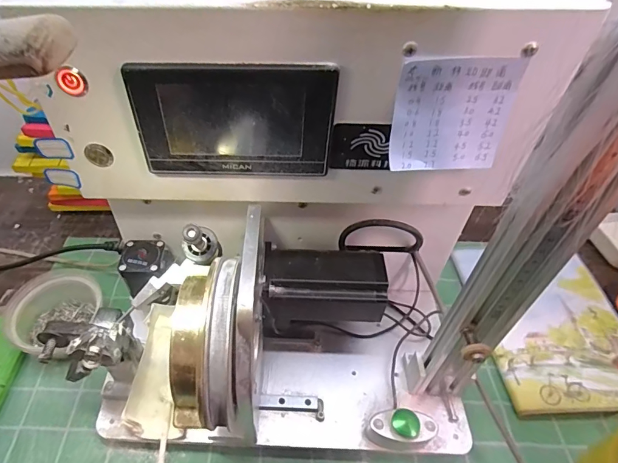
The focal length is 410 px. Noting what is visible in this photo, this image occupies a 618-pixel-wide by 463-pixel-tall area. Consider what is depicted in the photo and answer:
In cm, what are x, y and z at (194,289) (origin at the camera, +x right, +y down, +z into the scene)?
(-8.1, 4.1, 28.2)

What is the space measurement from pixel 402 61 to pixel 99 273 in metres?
0.445

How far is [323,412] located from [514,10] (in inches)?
13.78

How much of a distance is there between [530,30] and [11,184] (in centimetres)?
72.5

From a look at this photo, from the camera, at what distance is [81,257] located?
20.92 inches

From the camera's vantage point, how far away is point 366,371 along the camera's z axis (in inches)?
17.02

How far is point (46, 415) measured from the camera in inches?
15.70

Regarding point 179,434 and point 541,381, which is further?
point 541,381

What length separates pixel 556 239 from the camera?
0.254 metres

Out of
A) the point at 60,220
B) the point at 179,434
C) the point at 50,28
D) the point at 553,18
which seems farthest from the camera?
the point at 60,220

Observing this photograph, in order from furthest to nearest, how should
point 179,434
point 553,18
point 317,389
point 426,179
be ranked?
point 317,389
point 179,434
point 426,179
point 553,18

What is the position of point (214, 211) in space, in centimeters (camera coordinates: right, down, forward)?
(-9.6, -2.1, 40.7)

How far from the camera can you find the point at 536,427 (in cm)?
42.4

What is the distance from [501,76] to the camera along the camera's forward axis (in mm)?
273

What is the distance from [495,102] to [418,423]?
0.265 m

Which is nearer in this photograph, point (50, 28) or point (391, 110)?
point (50, 28)

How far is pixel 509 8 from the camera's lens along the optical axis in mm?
245

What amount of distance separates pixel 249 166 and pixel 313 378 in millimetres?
234

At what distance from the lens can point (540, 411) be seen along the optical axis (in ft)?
1.405

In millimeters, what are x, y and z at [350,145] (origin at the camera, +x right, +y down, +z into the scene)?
(29, -62, 304)

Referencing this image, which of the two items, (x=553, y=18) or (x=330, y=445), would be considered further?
(x=330, y=445)

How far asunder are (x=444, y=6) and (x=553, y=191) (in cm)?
11.8

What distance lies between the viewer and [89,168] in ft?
1.032
